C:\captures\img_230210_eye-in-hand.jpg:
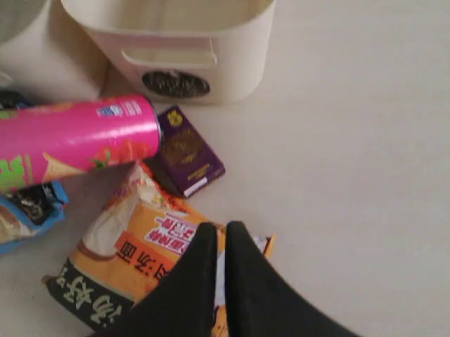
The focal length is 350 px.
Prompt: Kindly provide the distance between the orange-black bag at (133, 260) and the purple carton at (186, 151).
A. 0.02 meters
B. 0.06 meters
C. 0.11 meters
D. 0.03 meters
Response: C.

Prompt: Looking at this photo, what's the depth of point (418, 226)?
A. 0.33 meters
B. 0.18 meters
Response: A.

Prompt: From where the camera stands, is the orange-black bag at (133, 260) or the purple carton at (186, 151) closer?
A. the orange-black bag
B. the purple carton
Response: A.

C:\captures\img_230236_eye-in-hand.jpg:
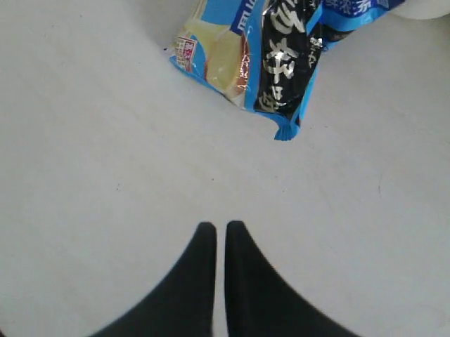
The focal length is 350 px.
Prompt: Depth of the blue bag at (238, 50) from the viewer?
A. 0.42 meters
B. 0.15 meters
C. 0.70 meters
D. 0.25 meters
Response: D.

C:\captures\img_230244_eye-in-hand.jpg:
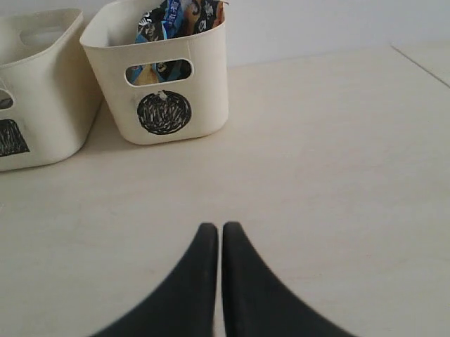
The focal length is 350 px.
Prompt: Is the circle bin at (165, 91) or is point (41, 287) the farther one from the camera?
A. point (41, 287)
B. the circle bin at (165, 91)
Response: B.

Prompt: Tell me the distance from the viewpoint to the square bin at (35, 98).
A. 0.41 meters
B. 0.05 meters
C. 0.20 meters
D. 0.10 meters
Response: A.

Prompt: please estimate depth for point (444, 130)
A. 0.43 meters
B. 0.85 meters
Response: A.

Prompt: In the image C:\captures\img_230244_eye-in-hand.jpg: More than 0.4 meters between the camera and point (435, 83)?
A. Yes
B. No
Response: A.

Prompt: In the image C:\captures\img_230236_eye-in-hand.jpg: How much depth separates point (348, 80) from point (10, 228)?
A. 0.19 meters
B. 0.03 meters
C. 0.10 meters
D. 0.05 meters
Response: D.

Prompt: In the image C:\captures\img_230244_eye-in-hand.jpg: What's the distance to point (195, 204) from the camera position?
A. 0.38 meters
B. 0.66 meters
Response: A.

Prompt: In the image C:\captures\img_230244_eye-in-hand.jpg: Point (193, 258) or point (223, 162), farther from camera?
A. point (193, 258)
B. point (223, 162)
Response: B.

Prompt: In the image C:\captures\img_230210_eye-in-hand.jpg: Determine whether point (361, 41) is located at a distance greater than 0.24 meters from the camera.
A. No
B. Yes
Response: B.

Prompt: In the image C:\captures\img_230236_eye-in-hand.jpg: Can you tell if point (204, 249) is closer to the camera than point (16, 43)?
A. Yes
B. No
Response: A.

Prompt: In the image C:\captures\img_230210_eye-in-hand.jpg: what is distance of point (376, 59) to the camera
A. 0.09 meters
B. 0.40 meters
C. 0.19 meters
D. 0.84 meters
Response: B.

